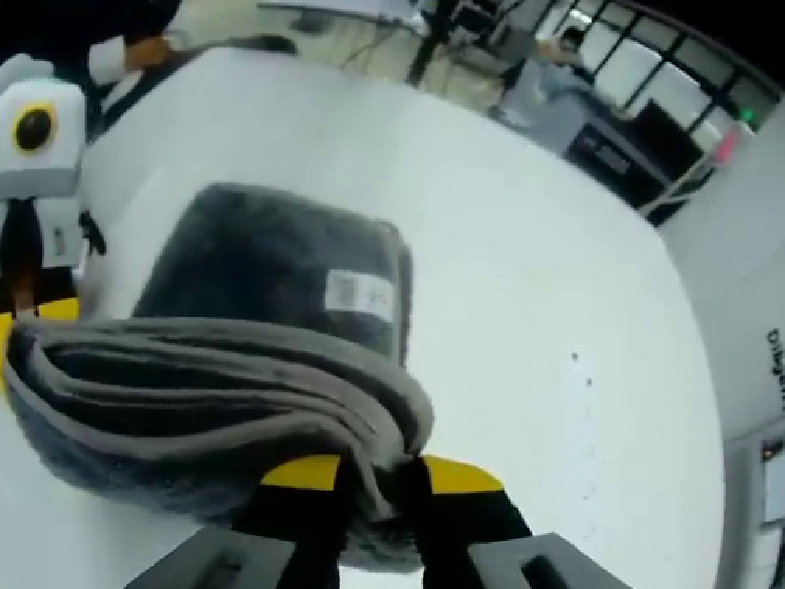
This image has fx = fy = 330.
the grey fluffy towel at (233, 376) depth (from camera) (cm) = 11
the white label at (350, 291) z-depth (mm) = 224
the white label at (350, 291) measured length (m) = 0.05
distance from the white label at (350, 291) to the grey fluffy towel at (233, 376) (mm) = 125
